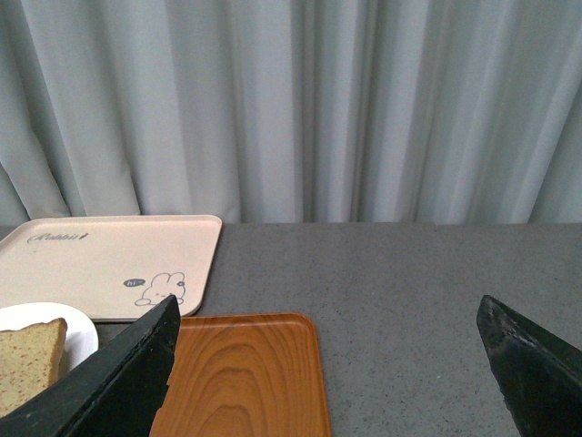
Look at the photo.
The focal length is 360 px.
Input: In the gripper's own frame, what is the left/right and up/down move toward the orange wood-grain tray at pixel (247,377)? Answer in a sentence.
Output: Move 57 mm to the left and 282 mm down.
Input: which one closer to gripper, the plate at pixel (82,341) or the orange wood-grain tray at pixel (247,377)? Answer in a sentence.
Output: That would be the orange wood-grain tray.
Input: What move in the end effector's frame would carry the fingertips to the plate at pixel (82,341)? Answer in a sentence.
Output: Measured from the fingertips in the gripper's frame, the plate at pixel (82,341) lies 255 mm to the left, 263 mm down and 219 mm forward.
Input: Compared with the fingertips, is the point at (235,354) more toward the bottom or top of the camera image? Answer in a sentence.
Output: The point at (235,354) is nearer the bottom of the camera image than the fingertips.
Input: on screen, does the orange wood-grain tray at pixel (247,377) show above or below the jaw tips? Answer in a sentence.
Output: The orange wood-grain tray at pixel (247,377) appears below the jaw tips in the frame.
